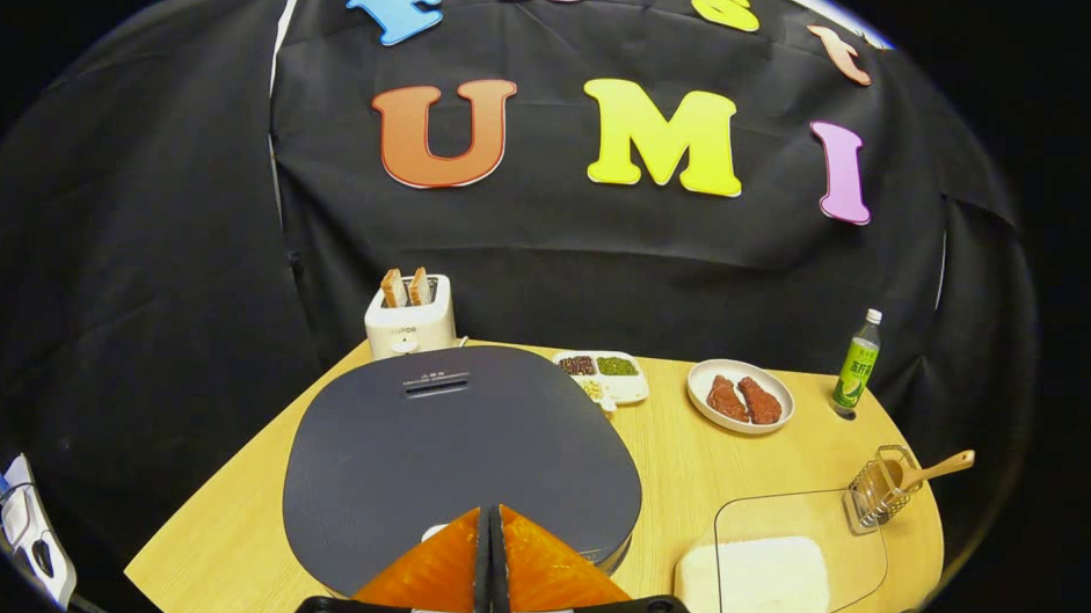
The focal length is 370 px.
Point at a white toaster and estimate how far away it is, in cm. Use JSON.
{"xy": [405, 328], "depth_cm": 53.5}
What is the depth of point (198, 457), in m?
0.728
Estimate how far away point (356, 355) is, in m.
0.751
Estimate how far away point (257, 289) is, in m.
0.790
